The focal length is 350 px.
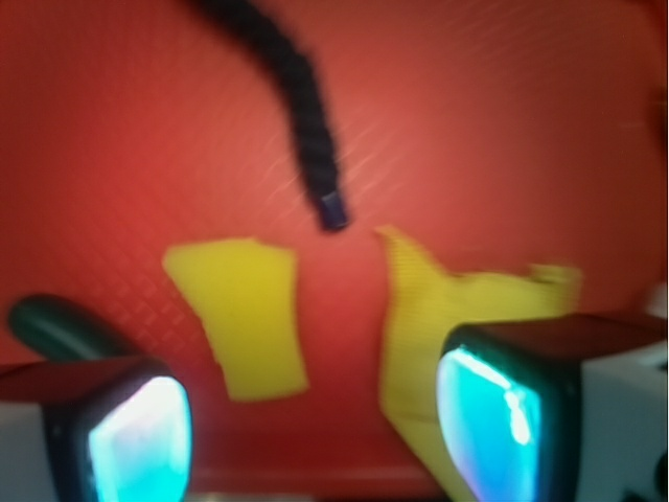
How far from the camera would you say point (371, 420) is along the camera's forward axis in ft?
0.458

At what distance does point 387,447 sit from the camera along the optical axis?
136 mm

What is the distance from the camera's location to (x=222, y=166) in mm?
144

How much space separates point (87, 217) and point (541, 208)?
0.648ft

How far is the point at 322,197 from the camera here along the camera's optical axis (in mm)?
135

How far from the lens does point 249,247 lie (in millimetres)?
141

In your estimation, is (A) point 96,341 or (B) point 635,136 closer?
(A) point 96,341

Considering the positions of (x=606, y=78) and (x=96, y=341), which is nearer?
(x=96, y=341)

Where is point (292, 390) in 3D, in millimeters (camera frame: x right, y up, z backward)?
(-10, -55, -139)

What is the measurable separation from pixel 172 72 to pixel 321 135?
0.240 feet

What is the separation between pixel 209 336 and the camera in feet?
0.459

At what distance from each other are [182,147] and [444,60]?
0.122 m

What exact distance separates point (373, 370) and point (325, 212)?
0.067 m

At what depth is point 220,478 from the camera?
0.131 meters

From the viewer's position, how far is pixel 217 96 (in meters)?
0.145

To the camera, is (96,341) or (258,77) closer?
(96,341)

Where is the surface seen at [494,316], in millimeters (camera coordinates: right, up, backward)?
(70, -24, -134)

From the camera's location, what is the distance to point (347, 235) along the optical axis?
0.144 m

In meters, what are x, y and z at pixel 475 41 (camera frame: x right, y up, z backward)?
(0.072, 0.098, -0.150)

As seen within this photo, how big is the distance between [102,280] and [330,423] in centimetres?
11.2

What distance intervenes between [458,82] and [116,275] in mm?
170
